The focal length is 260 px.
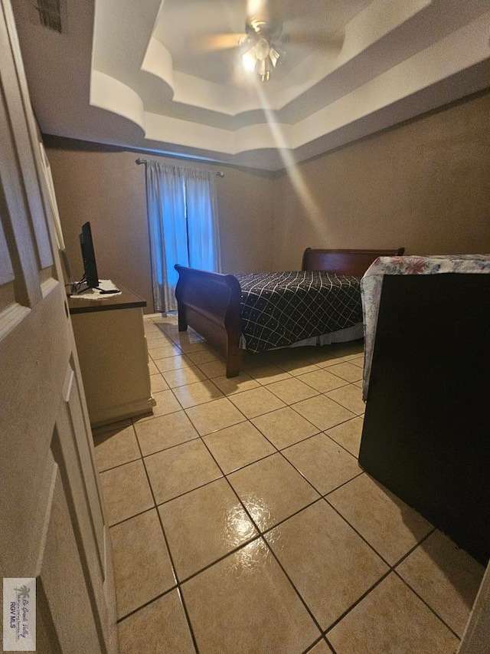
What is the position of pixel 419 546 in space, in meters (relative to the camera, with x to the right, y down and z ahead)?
(0.66, 0.84, 1.01)

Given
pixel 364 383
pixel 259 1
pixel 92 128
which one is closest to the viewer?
pixel 364 383

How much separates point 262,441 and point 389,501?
0.66 meters

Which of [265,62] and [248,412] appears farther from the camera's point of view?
[265,62]

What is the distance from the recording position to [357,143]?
11.5 ft

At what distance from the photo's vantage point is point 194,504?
117 centimetres

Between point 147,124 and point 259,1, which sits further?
point 147,124

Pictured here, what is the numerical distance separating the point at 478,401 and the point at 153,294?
4.10 metres

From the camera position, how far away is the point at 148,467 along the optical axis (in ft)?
4.50

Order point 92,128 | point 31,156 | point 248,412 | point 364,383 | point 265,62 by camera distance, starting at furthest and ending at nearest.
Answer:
1. point 92,128
2. point 265,62
3. point 248,412
4. point 364,383
5. point 31,156

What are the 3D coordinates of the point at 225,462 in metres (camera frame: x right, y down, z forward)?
(-0.10, 0.71, 1.39)

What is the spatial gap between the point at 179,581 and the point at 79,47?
3.17 meters

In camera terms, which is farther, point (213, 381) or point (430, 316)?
point (213, 381)

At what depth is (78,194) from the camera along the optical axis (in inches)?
139

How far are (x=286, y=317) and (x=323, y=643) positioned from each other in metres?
1.91

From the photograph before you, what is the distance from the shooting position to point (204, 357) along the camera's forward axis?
272 centimetres

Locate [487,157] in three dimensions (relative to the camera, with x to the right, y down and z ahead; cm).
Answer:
(227, -158, 247)

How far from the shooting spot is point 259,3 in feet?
7.07

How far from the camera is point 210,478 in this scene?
1.30 meters

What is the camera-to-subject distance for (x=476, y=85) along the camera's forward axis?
2383mm

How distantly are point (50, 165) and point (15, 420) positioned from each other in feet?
13.9

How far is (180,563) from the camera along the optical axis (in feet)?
3.15

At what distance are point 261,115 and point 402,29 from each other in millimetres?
1940
